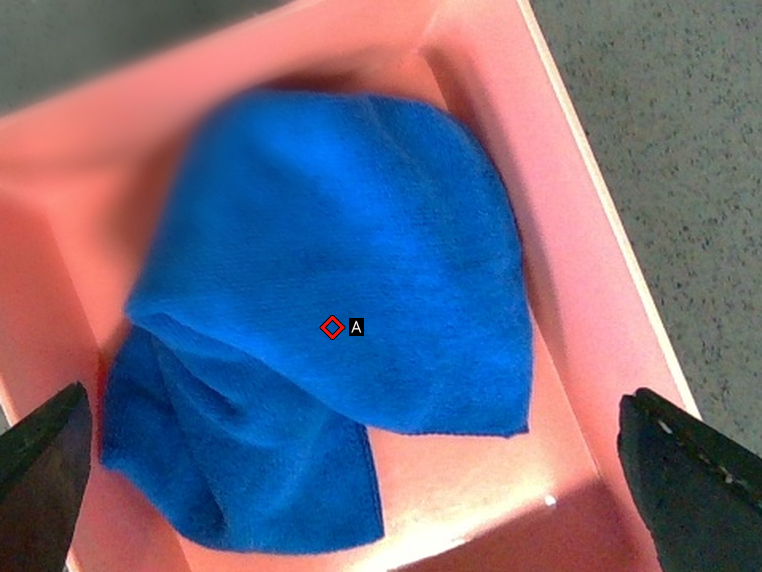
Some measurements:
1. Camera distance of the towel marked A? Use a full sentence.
Looking through the camera, the towel marked A is about 0.28 metres away.
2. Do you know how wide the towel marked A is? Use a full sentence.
The span of the towel marked A from edge to edge is 0.19 metres.
